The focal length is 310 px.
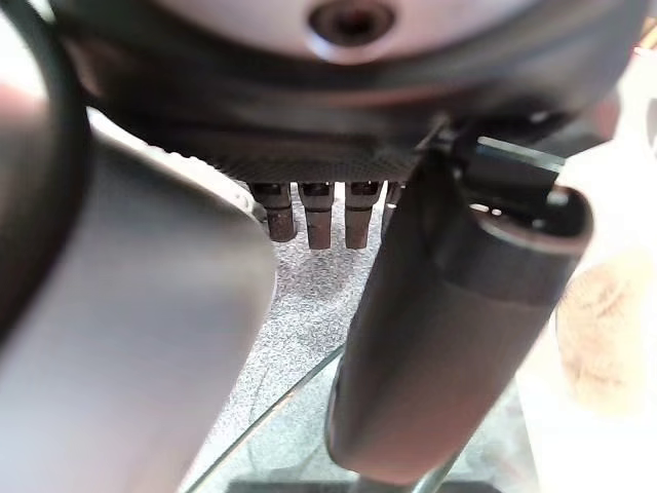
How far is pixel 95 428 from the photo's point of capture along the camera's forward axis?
0.078 metres

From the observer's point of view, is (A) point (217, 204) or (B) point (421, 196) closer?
(B) point (421, 196)

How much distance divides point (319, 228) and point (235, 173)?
0.076m

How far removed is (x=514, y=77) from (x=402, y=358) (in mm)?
57

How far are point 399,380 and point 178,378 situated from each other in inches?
2.53

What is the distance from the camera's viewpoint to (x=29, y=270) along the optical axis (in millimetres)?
65

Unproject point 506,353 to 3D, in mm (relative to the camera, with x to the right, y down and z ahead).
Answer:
(33, 19, 65)

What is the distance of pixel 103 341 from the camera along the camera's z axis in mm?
77

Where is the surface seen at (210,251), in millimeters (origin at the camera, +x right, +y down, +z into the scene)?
(-40, -3, 94)

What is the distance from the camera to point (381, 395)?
0.080 metres

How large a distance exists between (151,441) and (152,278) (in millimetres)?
47

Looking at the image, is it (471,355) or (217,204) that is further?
(217,204)

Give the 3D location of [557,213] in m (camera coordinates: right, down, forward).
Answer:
(0.038, -0.008, 0.056)

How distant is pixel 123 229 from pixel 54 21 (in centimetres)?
4.6

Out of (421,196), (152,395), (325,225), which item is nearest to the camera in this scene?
(421,196)

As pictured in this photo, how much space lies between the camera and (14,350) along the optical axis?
0.065 meters

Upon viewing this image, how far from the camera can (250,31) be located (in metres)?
0.041

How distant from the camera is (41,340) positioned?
69 millimetres

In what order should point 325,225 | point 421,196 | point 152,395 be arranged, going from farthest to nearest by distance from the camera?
point 325,225 > point 152,395 > point 421,196

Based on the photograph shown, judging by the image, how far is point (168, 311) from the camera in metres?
0.087

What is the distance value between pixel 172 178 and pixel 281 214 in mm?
49

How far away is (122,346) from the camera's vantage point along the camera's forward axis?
8.0cm
